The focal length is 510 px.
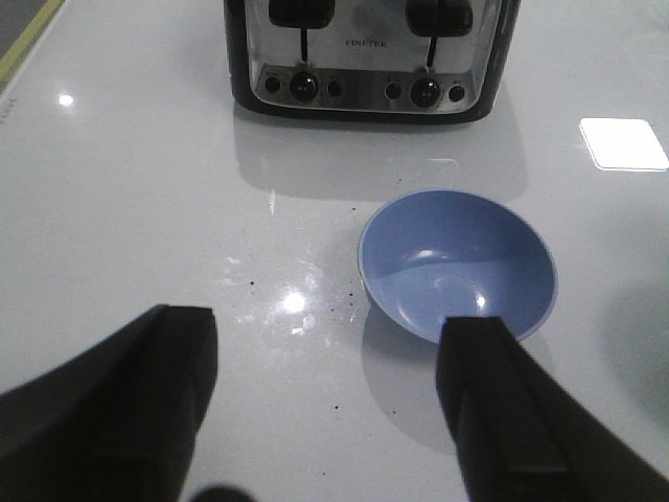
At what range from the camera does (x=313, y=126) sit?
526mm

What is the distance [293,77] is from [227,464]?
33.3 cm

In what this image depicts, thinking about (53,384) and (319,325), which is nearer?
(53,384)

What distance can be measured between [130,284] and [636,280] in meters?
0.40

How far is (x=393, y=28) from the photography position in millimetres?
446

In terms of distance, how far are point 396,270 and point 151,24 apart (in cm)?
46.3

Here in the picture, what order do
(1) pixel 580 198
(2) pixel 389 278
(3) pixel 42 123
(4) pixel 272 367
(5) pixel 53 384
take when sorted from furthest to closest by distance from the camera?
(3) pixel 42 123, (1) pixel 580 198, (2) pixel 389 278, (4) pixel 272 367, (5) pixel 53 384

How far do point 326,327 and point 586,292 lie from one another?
20.7cm

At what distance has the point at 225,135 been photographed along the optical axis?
513mm

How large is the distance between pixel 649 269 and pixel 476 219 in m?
0.15

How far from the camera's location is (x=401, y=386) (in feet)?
1.16

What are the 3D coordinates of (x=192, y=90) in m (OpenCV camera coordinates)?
(-0.155, -0.149, 0.560)

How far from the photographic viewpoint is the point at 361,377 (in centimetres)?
35.6

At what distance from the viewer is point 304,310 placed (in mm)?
388

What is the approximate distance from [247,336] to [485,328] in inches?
11.39

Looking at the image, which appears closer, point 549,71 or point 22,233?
point 22,233

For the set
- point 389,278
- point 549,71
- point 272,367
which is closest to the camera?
point 272,367

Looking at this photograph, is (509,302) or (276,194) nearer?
(509,302)

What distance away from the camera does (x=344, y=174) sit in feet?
1.59

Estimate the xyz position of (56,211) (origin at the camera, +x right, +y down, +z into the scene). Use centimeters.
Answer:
(-23.9, -1.4, 44.4)

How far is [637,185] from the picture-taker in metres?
0.48

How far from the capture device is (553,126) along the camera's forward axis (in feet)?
1.76

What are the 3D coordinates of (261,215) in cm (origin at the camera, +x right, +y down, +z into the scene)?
(-6.4, -1.0, 44.7)
